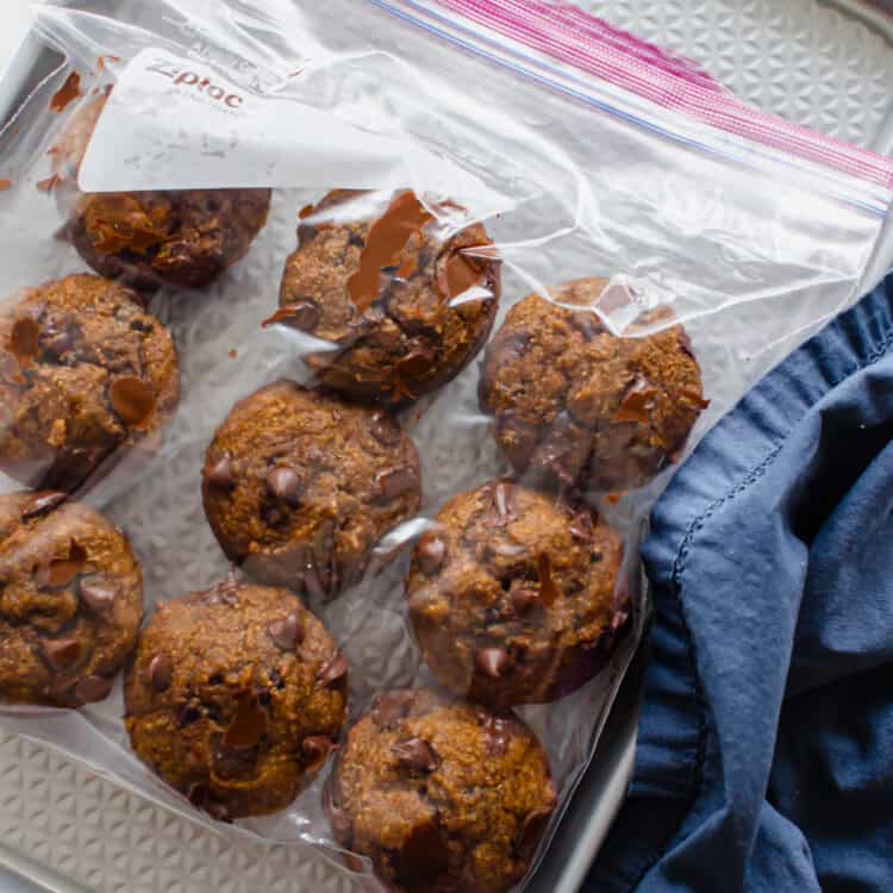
How far should the jaws open to grab the muffin at x=236, y=698 in centimeters? No need to be exact. -> 7 centimeters
What depth would a depth sensor at the camera report for the muffin at x=236, y=698 in centimeters? No need to be exact. -> 48 centimeters
